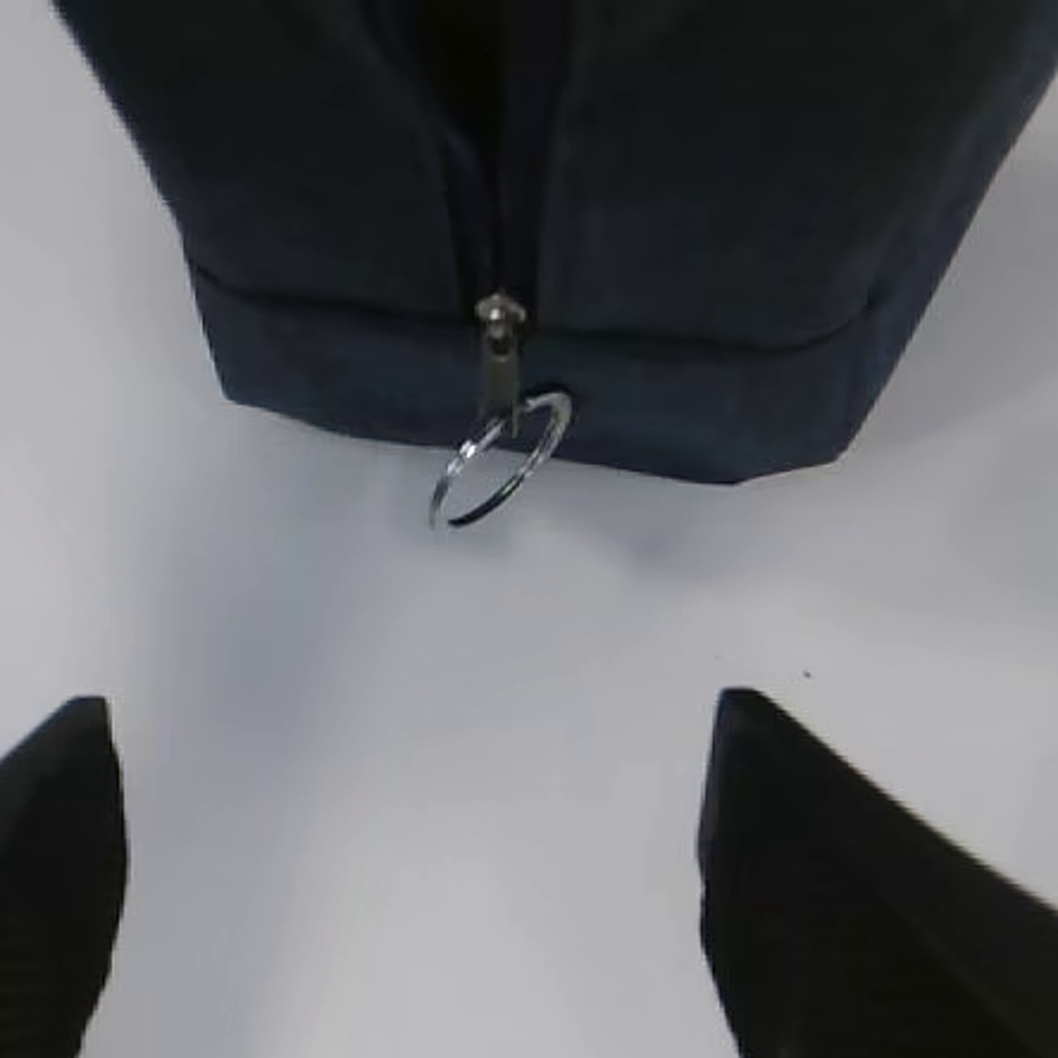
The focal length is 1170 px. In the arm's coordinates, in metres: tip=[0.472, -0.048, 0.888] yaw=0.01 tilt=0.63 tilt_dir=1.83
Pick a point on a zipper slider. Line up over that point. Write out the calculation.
Zipper slider: at (501, 315)
Spot straight below the gripper: (500, 759)
Gap right in the picture ≈ 0.009 m
Gap up in the picture ≈ 0.062 m
Picture right, in the arm's axes = (cos(yaw), sin(yaw)) = (cos(0.01), sin(0.01)) = (1.000, 0.010)
Picture up, in the arm's axes = (-sin(yaw), cos(yaw)) = (-0.010, 1.000)
Move = gap right × picture right + gap up × picture up = 0.009 × (1.000, 0.010) + 0.062 × (-0.010, 1.000) = (0.008, 0.062) m
Goal = tip + move = (0.472, -0.048) + (0.008, 0.062) = (0.480, 0.014) m
Distance to move = √(0.008² + 0.062²) = 0.063 m
Lined up already (within 0.02 m)? 0.063 ≥ 0.02, so no
